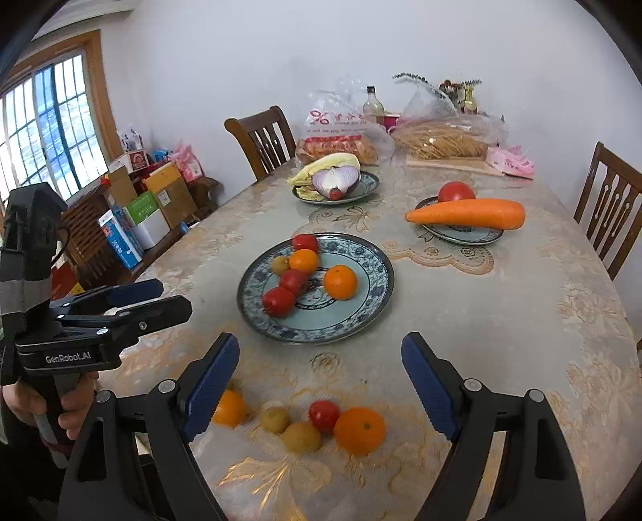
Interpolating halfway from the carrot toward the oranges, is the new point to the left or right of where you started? Left
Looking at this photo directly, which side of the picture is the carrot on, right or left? Right
